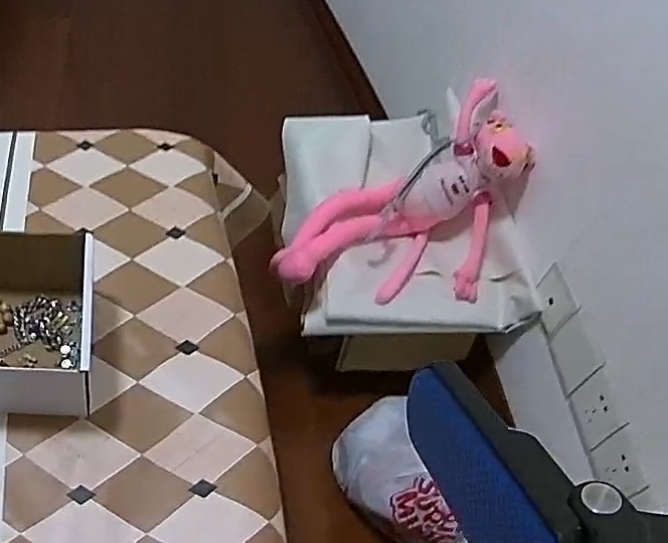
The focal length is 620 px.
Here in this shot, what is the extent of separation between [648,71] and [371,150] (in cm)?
52.0

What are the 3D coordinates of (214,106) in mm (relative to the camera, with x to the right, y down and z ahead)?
(-271, -385, 1390)

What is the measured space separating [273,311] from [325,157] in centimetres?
27.2

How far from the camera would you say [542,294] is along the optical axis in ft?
2.914

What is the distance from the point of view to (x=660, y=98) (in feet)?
2.113

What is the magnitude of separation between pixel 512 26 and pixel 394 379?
59.1cm

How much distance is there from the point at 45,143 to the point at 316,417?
591mm

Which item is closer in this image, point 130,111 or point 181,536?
point 181,536

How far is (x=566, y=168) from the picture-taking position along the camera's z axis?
0.821m

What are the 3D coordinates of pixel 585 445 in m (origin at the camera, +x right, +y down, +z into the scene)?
(0.357, 0.241, 0.785)

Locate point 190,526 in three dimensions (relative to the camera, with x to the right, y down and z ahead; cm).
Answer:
(-8.5, 17.1, 38.1)

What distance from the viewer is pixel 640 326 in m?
0.701

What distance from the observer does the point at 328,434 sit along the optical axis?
0.943m

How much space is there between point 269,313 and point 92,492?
0.681 metres

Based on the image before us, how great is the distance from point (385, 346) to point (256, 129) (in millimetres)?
684

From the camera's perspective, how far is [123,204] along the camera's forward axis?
1.781 ft

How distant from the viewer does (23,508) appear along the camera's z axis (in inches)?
13.95

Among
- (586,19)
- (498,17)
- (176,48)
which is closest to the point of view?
(586,19)

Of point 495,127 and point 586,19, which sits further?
point 495,127

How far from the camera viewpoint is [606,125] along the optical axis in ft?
2.415

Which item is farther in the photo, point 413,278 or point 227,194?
point 413,278

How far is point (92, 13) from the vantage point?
1.518m

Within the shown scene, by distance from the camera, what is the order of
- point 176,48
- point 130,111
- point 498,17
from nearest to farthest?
1. point 498,17
2. point 130,111
3. point 176,48
